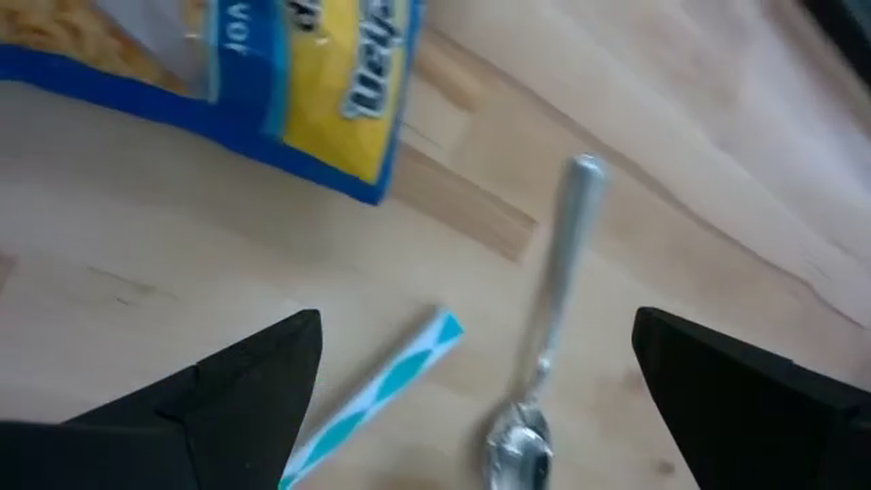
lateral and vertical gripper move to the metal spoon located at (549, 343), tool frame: right 0.045 m; down 0.065 m
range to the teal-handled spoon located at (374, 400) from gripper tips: 0.088 m
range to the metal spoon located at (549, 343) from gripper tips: 0.125 m
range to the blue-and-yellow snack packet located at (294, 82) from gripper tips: 0.083 m
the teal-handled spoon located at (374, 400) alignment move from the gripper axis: left 0.036 m; down 0.063 m
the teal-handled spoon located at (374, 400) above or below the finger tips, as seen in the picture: below
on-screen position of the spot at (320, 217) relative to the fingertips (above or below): above
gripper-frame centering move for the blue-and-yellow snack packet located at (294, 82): left 0.050 m; up 0.057 m
